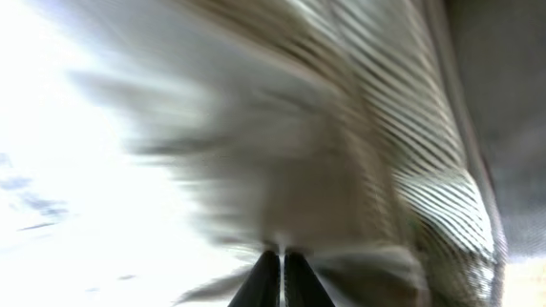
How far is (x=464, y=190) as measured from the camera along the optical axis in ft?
0.31

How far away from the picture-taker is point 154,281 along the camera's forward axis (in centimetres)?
13.1

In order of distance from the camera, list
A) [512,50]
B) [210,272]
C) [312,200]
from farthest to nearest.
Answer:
[210,272]
[312,200]
[512,50]

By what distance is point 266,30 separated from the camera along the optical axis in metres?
0.08

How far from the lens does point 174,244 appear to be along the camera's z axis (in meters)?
0.12

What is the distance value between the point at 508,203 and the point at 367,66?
2.55 inches

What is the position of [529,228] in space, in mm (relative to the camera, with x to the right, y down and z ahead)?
(83, 24, 97)

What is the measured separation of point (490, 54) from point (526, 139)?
2.8 centimetres

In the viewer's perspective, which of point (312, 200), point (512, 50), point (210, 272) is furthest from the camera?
point (210, 272)

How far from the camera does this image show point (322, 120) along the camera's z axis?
8.8 cm

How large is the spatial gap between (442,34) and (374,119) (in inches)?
1.05

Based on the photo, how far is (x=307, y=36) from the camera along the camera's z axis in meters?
0.08

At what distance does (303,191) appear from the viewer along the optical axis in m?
0.10

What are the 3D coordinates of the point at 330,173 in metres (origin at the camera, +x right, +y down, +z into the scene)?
(0.018, 0.006, 0.096)

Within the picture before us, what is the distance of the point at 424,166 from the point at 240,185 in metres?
0.06

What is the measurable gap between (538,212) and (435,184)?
1.34 inches

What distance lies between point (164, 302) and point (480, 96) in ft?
0.47

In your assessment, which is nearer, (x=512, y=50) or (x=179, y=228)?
(x=512, y=50)

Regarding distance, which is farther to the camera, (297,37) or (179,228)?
(179,228)

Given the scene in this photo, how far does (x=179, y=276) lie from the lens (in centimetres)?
12.7

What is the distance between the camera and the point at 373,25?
0.07 m

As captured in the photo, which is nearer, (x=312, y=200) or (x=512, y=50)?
(x=512, y=50)

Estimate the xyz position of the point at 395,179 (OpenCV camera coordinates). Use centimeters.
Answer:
(3.9, 0.8, 9.7)
